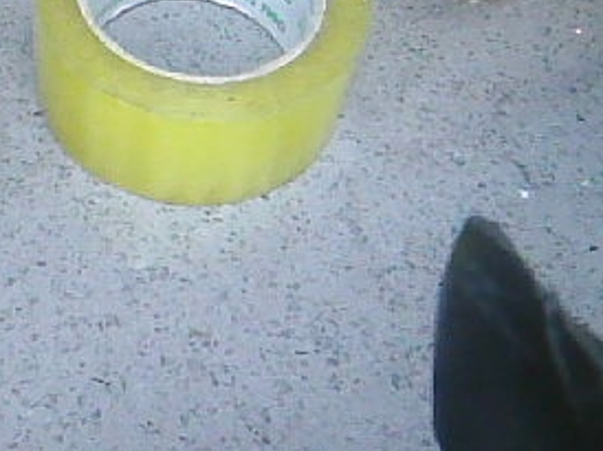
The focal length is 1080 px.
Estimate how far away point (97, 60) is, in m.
0.330
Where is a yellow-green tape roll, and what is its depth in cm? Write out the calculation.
Location: (177, 137)
Edges: (36, 39), (364, 39)
Size in pixels = 364 - 36 = 328 px
Real size ~ 10.3 cm
Depth = focal length * real size / size in pixels = 1080 * 10.3 / 328 = 33.9 cm
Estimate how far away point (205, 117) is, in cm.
32.0
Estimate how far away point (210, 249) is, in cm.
34.6
